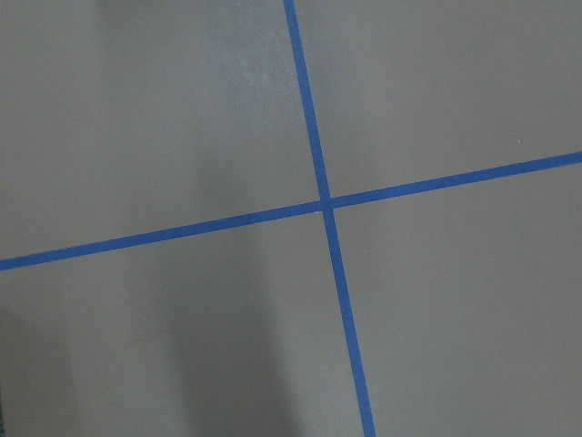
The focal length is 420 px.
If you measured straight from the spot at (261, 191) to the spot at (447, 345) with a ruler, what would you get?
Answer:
21.7 cm
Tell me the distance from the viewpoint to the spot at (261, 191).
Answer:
39.3 cm
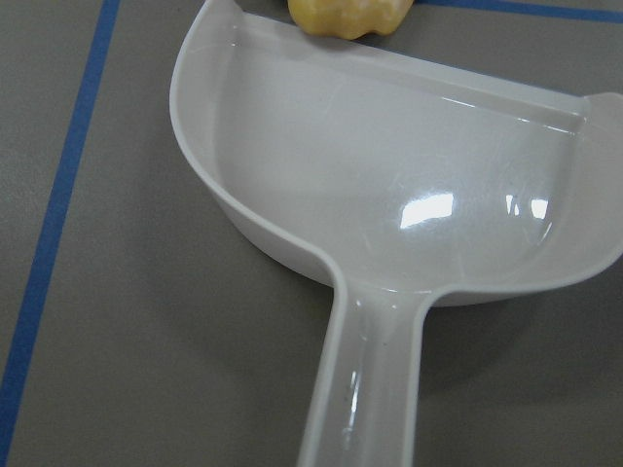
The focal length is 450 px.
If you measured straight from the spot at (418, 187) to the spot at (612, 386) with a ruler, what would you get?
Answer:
13.4 cm
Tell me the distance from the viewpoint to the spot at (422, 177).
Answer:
24.7 cm
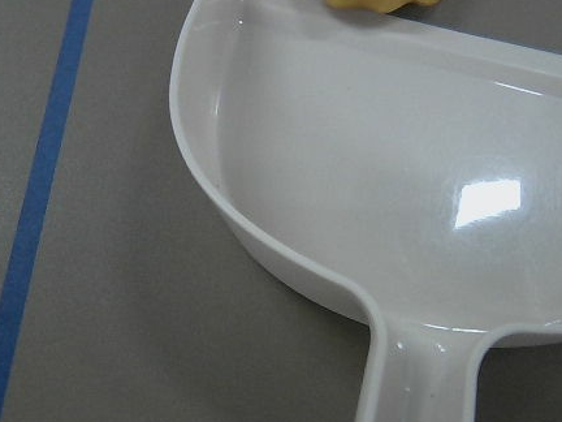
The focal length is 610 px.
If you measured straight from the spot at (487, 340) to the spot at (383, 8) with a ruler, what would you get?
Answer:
17.8 cm
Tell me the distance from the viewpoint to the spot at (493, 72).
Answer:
28.5 cm
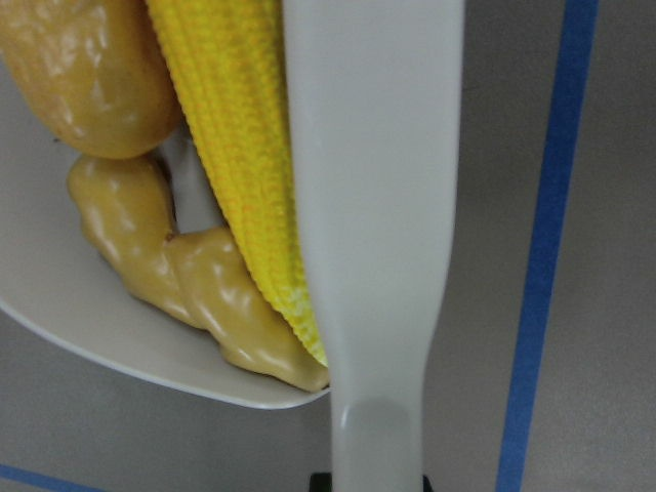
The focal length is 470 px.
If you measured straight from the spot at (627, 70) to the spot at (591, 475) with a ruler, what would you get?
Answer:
15.7 cm
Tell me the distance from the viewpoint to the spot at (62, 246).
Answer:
20.2 cm
